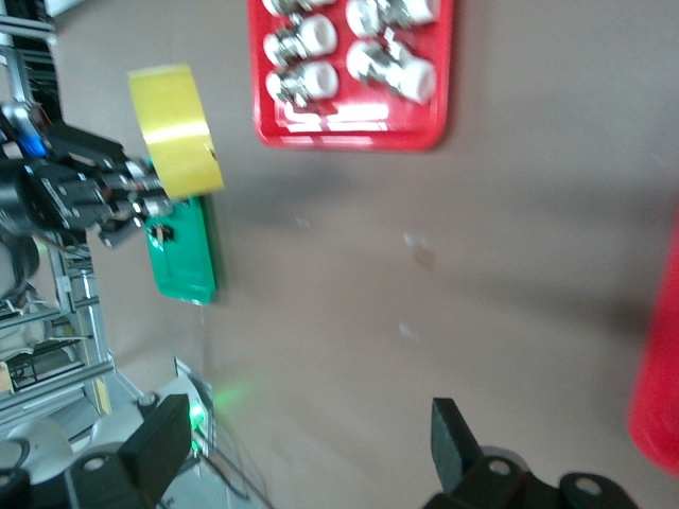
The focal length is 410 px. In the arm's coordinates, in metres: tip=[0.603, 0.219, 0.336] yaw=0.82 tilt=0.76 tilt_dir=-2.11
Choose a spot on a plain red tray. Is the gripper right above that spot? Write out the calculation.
Plain red tray: at (364, 119)
Spot straight below the gripper: (563, 247)
Offset right in the image ≈ -0.252 m
Offset up in the image ≈ 0.133 m
Image right, in the arm's axes = (cos(yaw), sin(yaw)) = (cos(0.82), sin(0.82)) = (0.682, 0.731)
Image up, in the arm's axes = (-sin(yaw), cos(yaw)) = (-0.731, 0.682)
Move = offset right * image right + offset up * image up = -0.252 * (0.682, 0.731) + 0.133 * (-0.731, 0.682) = (-0.269, -0.094) m
Target = tip + move = (0.603, 0.219) + (-0.269, -0.094) = (0.334, 0.125) m
Length of the move = sqrt((-0.269)^2 + (-0.094)^2) = 0.285 m
Lined up (within 0.02 m)? 0.285 >= 0.02, so no
